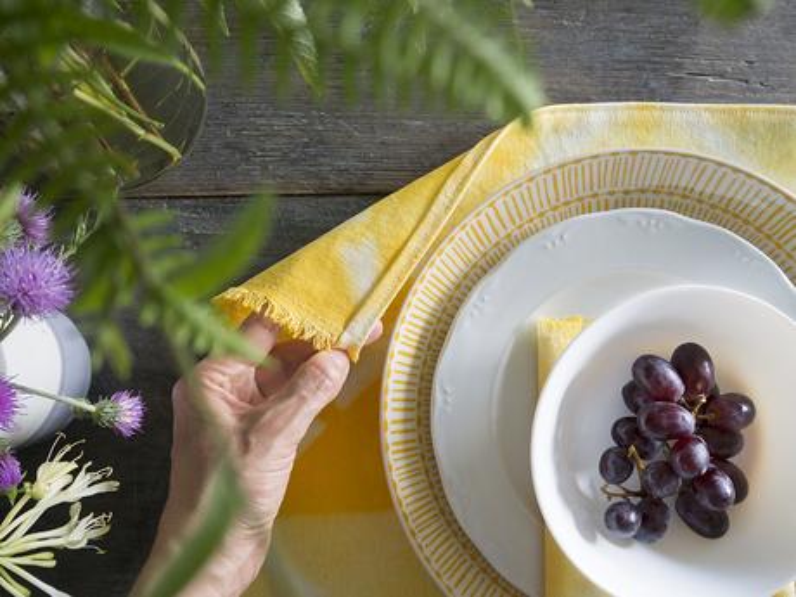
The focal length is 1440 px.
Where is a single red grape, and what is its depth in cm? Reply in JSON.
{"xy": [665, 421], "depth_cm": 82.1}
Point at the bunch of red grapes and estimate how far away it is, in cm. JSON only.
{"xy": [675, 449], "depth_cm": 83.2}
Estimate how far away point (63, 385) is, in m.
0.884
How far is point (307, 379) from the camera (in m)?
0.878
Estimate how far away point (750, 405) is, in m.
0.845
